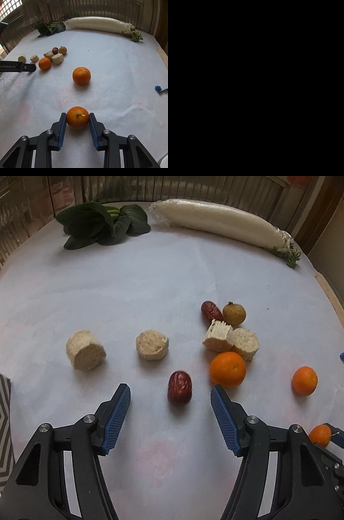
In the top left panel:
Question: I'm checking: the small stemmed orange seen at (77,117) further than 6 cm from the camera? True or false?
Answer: True

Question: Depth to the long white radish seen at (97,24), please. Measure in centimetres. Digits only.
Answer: 29.9

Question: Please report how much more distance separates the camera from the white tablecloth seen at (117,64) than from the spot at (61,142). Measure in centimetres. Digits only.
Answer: 12.4

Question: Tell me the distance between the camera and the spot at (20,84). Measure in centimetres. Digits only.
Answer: 18.0

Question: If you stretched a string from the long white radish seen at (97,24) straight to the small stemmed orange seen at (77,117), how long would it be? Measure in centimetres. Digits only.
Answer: 36.1

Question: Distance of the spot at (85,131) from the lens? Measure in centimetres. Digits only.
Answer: 11.4

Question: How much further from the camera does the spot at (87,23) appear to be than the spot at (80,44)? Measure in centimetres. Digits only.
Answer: 5.5

